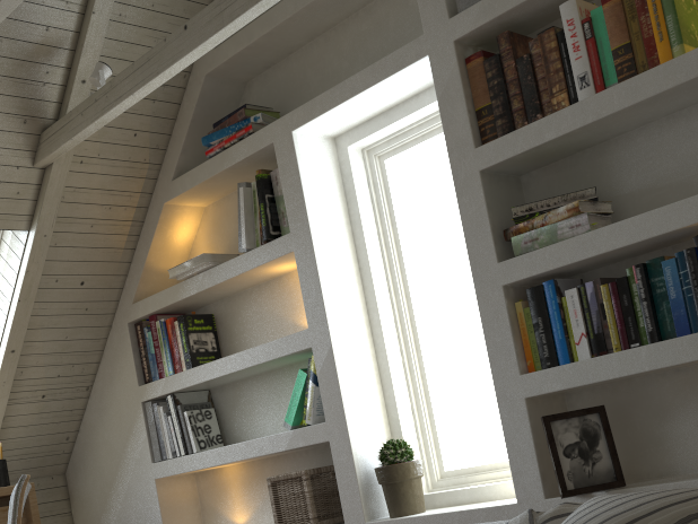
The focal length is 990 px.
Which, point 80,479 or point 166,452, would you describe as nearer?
point 166,452

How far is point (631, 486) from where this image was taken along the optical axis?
2580 millimetres

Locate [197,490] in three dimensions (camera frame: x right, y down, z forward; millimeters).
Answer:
(-639, 957, 4079)

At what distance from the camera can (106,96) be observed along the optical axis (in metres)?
3.22

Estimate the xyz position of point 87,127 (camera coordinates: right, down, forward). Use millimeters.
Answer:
(-848, -431, 3300)

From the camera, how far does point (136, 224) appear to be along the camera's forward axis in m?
3.97

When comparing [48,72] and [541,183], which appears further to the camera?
[48,72]

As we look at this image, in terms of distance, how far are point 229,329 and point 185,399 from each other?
33 cm

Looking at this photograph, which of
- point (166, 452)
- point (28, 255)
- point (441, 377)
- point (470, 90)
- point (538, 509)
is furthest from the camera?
point (166, 452)

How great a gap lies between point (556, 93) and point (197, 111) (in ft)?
5.00

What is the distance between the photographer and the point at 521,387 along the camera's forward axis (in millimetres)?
2755

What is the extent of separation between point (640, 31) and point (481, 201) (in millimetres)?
595

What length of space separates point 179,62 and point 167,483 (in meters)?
1.81

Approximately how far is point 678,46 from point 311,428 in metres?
1.63

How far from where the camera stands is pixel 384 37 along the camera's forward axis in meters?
3.41

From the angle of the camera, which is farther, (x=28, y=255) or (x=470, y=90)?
(x=28, y=255)

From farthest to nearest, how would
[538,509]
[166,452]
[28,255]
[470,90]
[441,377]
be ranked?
[166,452]
[28,255]
[441,377]
[470,90]
[538,509]

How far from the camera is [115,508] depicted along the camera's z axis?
414 cm

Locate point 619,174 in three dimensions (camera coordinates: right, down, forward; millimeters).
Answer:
(739, -233, 2801)

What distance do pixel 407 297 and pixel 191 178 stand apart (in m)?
0.96

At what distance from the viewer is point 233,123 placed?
11.9 ft

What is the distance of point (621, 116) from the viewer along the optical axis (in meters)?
2.64

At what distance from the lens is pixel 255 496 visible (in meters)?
3.82
